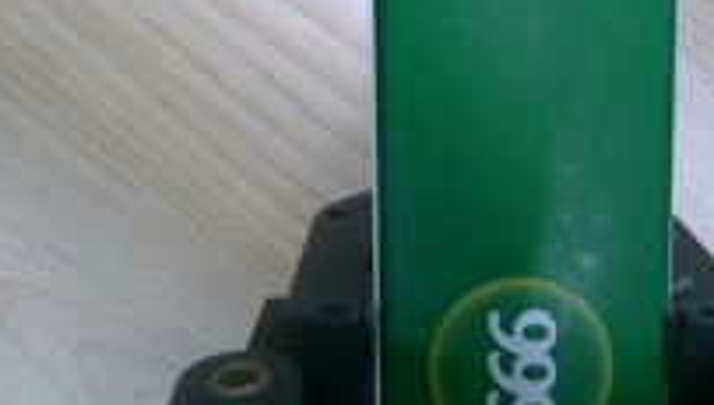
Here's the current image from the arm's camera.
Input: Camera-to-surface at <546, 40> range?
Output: I'd estimate 72 mm.
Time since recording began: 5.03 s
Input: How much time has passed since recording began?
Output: 5.03 s
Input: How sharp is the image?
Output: The image is rather soft and slightly blurry.
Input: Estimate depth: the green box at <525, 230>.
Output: It's roughly 74 mm from the lens.
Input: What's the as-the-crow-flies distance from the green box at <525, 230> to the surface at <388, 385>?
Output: 21 mm or so.
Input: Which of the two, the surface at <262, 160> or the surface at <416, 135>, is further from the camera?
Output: I'd go with the surface at <262, 160>.
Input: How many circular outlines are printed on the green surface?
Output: There is one circular outline.
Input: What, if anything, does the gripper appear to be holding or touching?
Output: A green box
